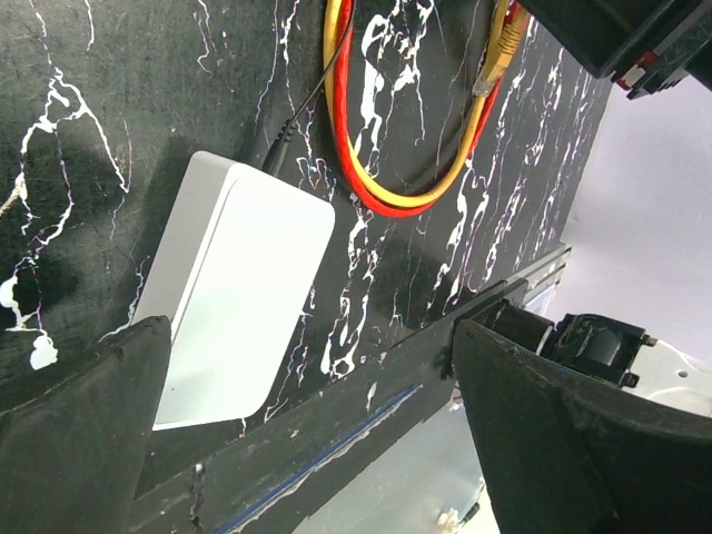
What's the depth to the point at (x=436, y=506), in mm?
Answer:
710
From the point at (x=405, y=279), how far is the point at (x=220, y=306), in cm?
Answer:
19.4
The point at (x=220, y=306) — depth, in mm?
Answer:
176
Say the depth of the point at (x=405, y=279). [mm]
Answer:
350
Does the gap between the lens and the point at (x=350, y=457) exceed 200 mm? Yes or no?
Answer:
yes
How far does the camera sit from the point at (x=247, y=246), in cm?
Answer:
17.6
